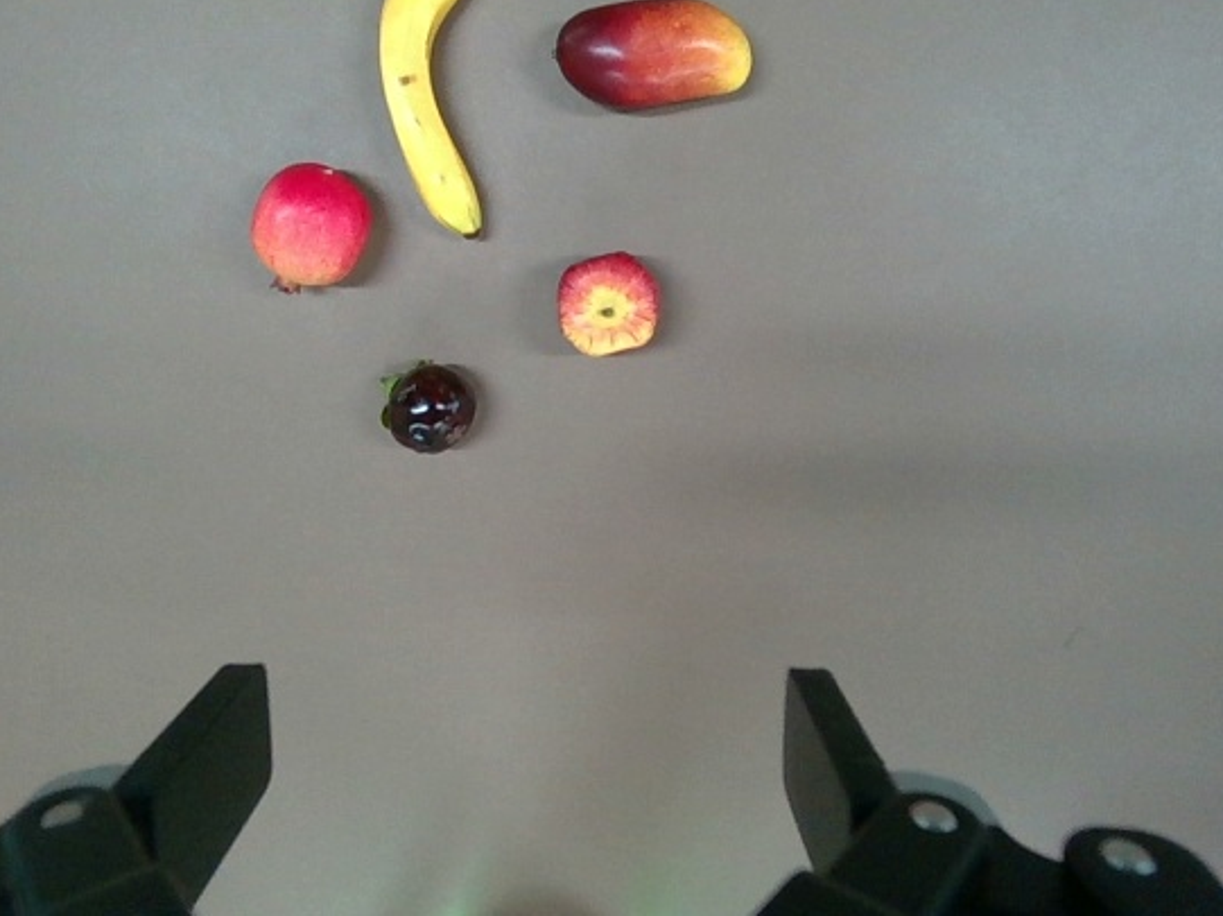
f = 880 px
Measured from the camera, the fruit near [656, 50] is 532 millimetres away.
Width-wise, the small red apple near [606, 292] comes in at 64 millimetres.
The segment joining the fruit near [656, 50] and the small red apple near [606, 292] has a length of 150 millimetres.
